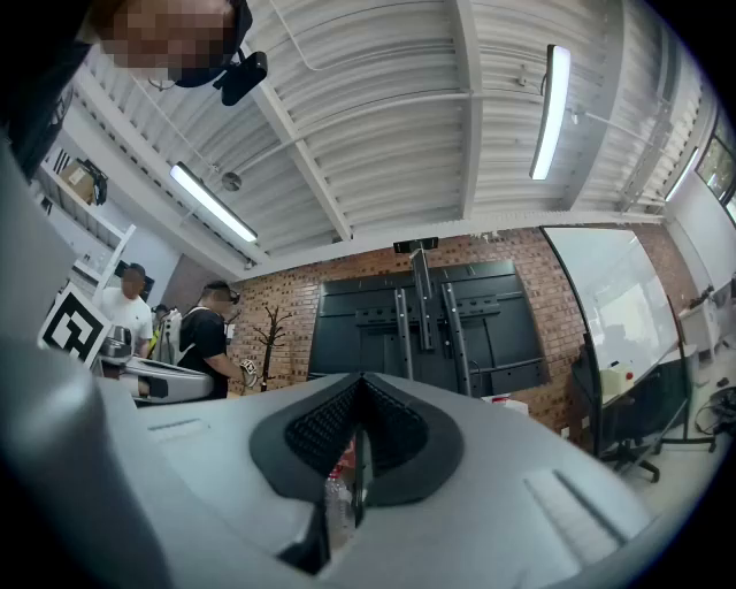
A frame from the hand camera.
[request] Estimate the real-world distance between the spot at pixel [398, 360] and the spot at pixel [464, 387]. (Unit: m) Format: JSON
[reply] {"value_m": 0.274}
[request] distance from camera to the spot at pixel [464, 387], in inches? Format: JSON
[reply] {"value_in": 19.6}
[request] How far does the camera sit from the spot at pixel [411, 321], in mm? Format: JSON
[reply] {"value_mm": 697}
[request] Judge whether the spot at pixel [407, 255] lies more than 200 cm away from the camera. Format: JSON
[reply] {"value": false}
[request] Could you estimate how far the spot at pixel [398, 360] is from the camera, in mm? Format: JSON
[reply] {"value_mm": 682}
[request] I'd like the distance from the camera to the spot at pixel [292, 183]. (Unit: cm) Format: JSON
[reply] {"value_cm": 146.6}
